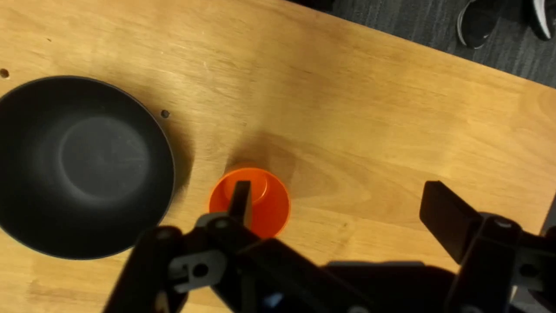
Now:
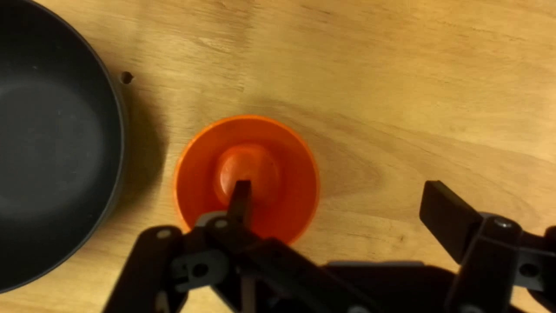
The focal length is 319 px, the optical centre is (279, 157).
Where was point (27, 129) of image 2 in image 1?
[98, 148]
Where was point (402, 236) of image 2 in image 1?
[345, 223]
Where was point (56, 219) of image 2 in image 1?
[121, 207]
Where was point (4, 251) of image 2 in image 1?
[94, 228]
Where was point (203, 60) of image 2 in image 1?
[219, 103]
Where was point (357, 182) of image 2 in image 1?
[319, 189]
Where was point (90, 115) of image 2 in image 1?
[141, 140]
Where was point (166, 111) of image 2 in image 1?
[192, 138]
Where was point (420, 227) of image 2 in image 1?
[359, 218]
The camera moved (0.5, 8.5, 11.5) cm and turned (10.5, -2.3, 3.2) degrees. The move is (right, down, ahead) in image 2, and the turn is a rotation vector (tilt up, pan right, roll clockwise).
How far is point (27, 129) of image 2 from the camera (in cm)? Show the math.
Match in image 1: (98, 148)
Lens distortion: small
With the camera's turn undone = (98, 148) rotated by (-10.5, 2.3, -3.2) degrees = (114, 216)
Shift in x = 114 - 27 = 87 px
Pixels from centre = 114 - 279 = -165 px
Depth = (focal length * move right - pixels from centre * move ahead) / shift = (319 * 0.5 - (-165) * 11.5) / 87 = (159.5 - (-1897.5)) / 87 = 2057 / 87 = 23.6 cm
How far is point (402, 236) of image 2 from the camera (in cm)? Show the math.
Match in image 1: (345, 223)
Lens distortion: small
With the camera's turn undone = (345, 223) rotated by (-10.5, 2.3, -3.2) degrees = (368, 284)
Shift in y = 284 - 236 = 48 px
Pixels from centre = 284 - 157 = 127 px
Depth = (focal length * move down - pixels from centre * move ahead) / shift = (319 * 8.5 - 127 * 11.5) / 48 = (2711.5 - 1460.5) / 48 = 1251 / 48 = 26.1 cm
